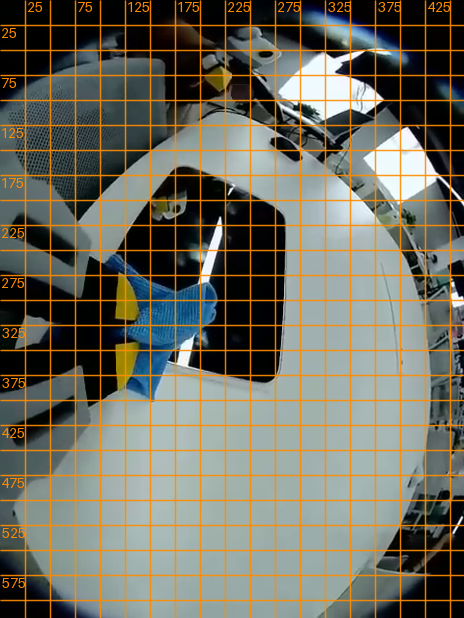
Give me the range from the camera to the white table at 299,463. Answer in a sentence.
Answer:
Looking through the camera, the white table at 299,463 is about 15.8cm away.
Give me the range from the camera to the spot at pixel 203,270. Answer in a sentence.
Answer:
As far as I can tell, the spot at pixel 203,270 is 16.5cm from the camera.
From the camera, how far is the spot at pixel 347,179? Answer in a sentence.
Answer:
In camera coordinates, the spot at pixel 347,179 has a depth of 296.9cm.
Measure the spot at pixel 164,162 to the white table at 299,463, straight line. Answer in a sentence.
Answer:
The straight-line distance between the spot at pixel 164,162 and the white table at 299,463 is 38.0cm.
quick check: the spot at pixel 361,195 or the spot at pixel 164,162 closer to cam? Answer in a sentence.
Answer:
Comparing how far the spot at pixel 361,195 and the spot at pixel 164,162 are from the camera, the nearer is the spot at pixel 164,162.
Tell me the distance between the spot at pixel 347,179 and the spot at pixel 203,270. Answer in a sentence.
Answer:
The spot at pixel 347,179 and the spot at pixel 203,270 are 472.4cm apart.
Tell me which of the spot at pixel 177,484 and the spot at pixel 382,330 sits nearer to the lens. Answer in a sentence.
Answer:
Looking at the spot at pixel 177,484 and the spot at pixel 382,330, what sits nearer the lens is the spot at pixel 177,484.
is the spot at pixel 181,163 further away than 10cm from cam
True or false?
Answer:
true
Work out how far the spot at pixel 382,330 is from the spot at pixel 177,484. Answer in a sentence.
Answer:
Taking depth into account, the spot at pixel 382,330 and the spot at pixel 177,484 are 40.9cm apart.
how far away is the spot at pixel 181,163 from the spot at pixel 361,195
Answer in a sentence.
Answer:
From the spot at pixel 361,195 to the spot at pixel 181,163 it is 455.1cm.
